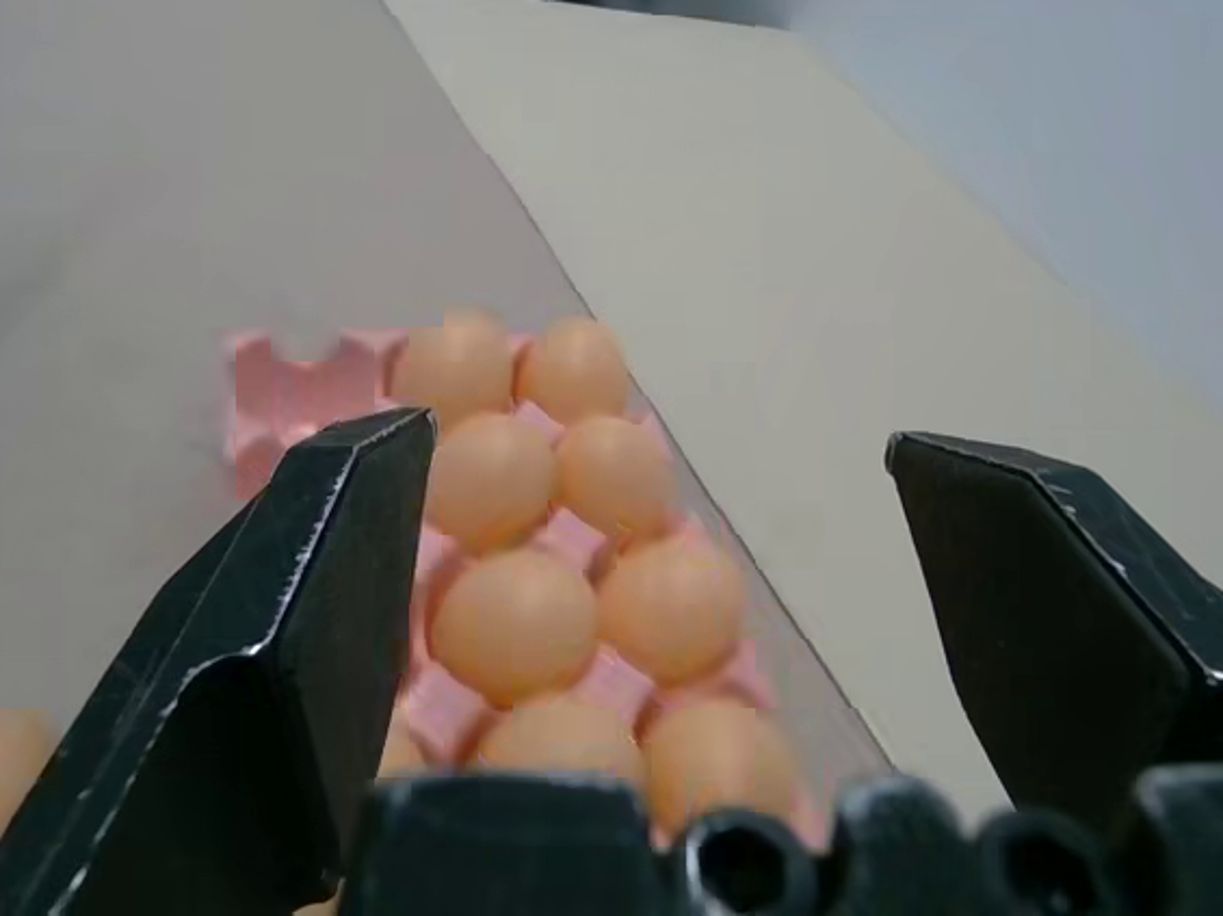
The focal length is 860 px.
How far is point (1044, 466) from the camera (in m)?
0.077
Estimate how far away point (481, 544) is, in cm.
23.9
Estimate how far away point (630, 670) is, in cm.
21.9
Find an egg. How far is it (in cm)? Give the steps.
Location: (514, 633)
Edges: (454, 582), (583, 671)
Apparent span = √((583 - 454)² + (671 - 582)²) = 157 px
True span ≈ 4.0 cm
Depth = focal length · true span / apparent span = 860 · 4.0 / 157 = 21.9 cm
